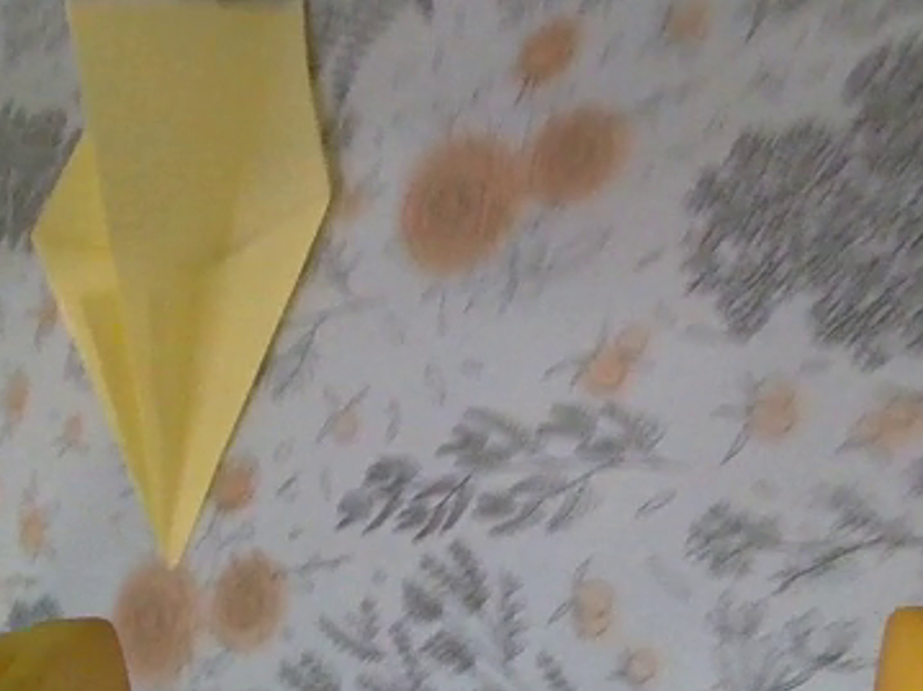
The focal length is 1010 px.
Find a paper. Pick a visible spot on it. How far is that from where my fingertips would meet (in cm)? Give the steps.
Where the fingertips would meet: at (503, 664), depth ≈ 9.3 cm
Paper: at (183, 217), depth ≈ 34.7 cm
Forward = object depth − fingertip depth = 34.7 − 9.3 = 25.4 cm
Right of the fingertips ≈ -10.7 cm
Down from the fingertips ≈ -5.8 cm
Straight-line distance = √(forward² + right² + down²) = √(25.4² + (-10.7)² + (-5.8)²) = 28.2 cm
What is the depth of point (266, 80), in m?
0.367
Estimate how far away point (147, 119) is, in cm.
34.5
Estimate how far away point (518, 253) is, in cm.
30.3
